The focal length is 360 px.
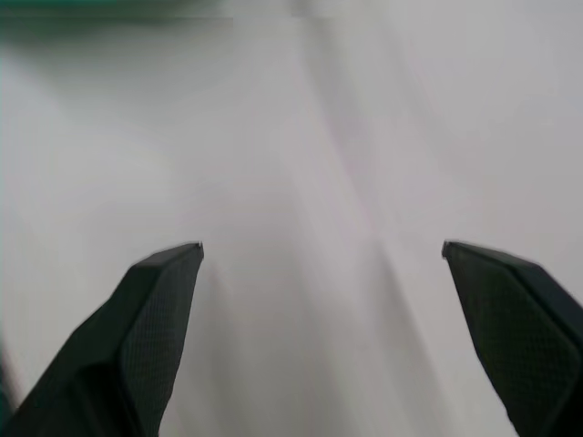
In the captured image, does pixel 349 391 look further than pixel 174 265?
Yes

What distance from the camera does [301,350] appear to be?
0.462ft

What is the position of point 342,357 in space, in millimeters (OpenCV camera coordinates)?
(23, 57, 147)

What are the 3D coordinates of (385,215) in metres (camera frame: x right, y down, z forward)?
(0.045, -0.001, 0.166)

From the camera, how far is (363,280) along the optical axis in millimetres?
157

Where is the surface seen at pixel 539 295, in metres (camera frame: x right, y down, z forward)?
(0.046, 0.014, 0.065)

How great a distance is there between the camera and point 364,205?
16.4 centimetres

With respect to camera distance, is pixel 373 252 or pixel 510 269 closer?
pixel 510 269

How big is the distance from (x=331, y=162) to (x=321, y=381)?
92 mm

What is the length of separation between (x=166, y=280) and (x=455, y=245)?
0.238 ft

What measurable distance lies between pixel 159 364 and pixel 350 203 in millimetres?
112

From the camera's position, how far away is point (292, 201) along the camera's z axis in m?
0.151

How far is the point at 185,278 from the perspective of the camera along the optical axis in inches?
3.45

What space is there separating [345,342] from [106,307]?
0.356 ft

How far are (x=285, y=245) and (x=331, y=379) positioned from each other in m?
0.057

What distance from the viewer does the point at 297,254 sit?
14.8cm

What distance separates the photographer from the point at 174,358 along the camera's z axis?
7.8 centimetres

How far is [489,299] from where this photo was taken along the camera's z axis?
0.078 metres

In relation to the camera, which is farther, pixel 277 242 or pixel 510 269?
pixel 277 242

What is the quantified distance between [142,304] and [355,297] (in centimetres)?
10.8

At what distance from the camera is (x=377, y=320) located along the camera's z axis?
0.156 m
